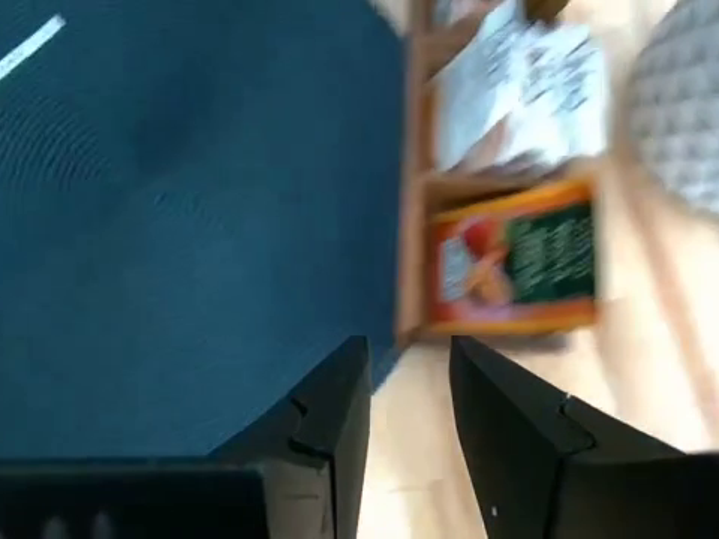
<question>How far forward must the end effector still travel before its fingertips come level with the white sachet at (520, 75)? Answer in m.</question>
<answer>Approximately 0.147 meters.</answer>
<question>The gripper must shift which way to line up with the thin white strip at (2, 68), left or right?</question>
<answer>Left.</answer>
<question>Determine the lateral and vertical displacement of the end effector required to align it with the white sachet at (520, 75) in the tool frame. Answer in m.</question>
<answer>Right by 0.059 meters, up by 0.062 meters.</answer>
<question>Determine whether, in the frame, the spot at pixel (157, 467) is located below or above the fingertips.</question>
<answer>Below.</answer>
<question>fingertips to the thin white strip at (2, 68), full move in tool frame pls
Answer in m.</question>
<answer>Left by 0.247 meters, up by 0.070 meters, forward by 0.237 meters.</answer>
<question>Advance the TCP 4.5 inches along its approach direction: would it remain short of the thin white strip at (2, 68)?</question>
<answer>Yes.</answer>
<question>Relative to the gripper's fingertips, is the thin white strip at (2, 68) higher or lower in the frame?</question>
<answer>Higher.</answer>
